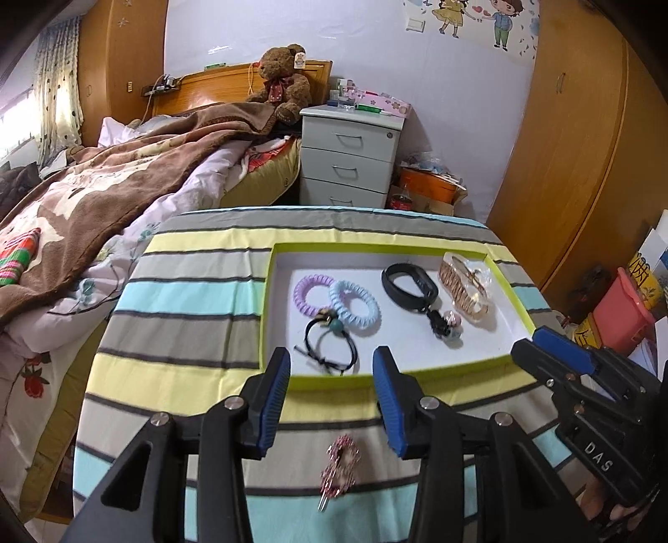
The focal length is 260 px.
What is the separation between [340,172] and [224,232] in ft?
2.604

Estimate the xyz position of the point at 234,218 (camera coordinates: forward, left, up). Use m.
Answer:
(0.356, 0.142, 0.103)

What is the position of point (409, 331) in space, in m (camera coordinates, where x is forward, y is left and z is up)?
(0.241, -0.078, -0.043)

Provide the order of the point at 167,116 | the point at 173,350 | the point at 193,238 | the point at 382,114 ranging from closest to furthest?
the point at 173,350
the point at 193,238
the point at 382,114
the point at 167,116

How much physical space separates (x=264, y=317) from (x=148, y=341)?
12.7 cm

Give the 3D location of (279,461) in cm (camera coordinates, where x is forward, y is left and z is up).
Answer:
(15.0, 3.6, -12.4)

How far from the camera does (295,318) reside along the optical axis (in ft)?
0.782

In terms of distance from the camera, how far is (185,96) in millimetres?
1228

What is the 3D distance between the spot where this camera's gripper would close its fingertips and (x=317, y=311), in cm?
10.8

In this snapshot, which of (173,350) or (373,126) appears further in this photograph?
(373,126)

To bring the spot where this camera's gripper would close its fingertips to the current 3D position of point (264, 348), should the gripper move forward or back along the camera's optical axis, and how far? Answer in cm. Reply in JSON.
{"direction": "forward", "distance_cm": 5.7}

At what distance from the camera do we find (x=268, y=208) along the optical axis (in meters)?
0.382

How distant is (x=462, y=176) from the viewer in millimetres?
1227

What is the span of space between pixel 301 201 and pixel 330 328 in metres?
1.009

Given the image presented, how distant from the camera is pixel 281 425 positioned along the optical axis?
17.1cm

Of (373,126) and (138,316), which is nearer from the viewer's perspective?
(138,316)

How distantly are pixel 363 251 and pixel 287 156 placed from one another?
84.7 centimetres

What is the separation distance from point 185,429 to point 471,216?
165.4 centimetres

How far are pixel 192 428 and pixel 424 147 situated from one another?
4.901 feet

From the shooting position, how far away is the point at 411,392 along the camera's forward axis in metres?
0.085

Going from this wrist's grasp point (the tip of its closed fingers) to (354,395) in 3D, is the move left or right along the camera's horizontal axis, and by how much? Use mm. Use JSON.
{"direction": "right", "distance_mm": 20}

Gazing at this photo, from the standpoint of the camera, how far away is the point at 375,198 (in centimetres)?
102.8

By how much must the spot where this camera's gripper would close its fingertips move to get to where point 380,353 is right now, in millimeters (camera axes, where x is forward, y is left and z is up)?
(-19, -23, 5)

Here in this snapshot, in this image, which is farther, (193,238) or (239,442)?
(193,238)

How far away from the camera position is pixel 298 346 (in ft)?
0.713

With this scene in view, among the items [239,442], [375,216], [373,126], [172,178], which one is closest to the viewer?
[239,442]

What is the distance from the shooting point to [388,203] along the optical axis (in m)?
1.135
